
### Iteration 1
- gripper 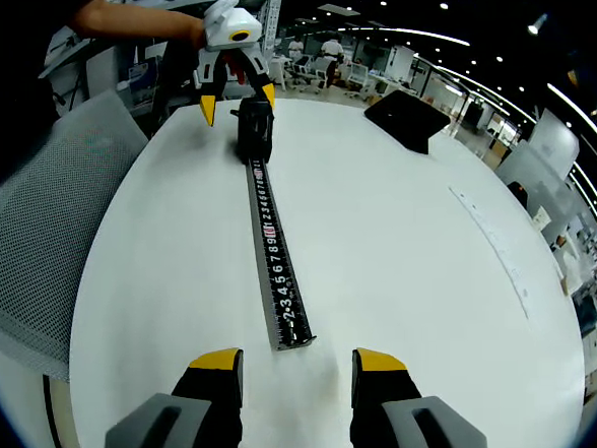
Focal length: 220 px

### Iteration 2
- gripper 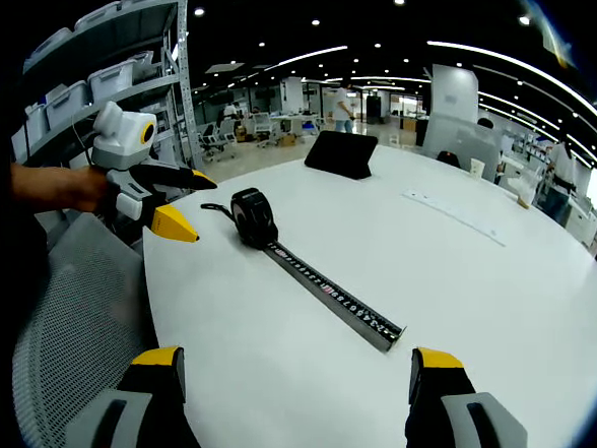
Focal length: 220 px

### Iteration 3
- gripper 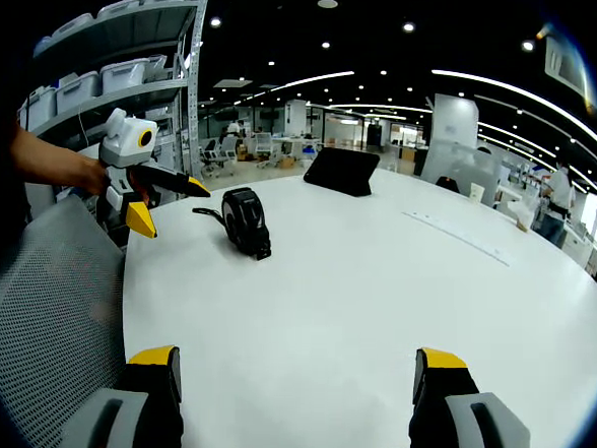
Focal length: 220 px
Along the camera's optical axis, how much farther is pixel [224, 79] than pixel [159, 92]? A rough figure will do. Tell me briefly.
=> The range offset of pixel [224, 79] beyond pixel [159, 92] is 344 centimetres.
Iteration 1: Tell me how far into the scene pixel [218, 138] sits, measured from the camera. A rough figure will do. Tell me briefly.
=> The camera sees pixel [218, 138] at a depth of 34 centimetres.
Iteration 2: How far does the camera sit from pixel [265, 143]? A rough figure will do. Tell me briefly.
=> The camera is separated from pixel [265, 143] by 455 centimetres.
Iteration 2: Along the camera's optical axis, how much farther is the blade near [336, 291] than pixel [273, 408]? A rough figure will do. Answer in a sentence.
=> How much farther the blade near [336, 291] is than pixel [273, 408] from the camera: 11 centimetres.
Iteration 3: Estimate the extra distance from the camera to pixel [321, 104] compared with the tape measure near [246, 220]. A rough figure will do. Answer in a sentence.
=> The extra depth of pixel [321, 104] over the tape measure near [246, 220] is 497 centimetres.
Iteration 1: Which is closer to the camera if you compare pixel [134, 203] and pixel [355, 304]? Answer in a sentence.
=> Between pixel [134, 203] and pixel [355, 304], the one that comes first in depth is pixel [355, 304].
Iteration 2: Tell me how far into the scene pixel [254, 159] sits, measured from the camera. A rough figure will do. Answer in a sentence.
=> The estimated depth of pixel [254, 159] from the camera is 369 centimetres.
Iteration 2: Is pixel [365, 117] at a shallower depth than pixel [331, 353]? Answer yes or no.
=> no
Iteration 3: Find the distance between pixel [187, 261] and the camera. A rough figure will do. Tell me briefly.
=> The depth of pixel [187, 261] is 29 centimetres.
